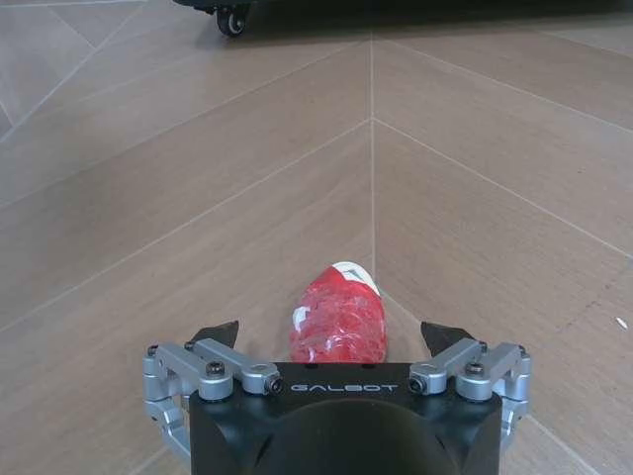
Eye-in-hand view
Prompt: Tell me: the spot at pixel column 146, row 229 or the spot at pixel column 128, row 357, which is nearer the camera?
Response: the spot at pixel column 128, row 357

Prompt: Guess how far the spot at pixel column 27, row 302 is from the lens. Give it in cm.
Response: about 27.3 centimeters

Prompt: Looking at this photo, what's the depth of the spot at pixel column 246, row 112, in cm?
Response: about 41.4 centimeters

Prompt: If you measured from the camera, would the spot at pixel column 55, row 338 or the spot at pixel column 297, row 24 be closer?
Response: the spot at pixel column 55, row 338

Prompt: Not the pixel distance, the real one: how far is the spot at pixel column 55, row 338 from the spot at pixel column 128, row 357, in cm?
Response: about 5.6 centimeters

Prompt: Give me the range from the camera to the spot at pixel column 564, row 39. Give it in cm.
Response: about 46.0 centimeters

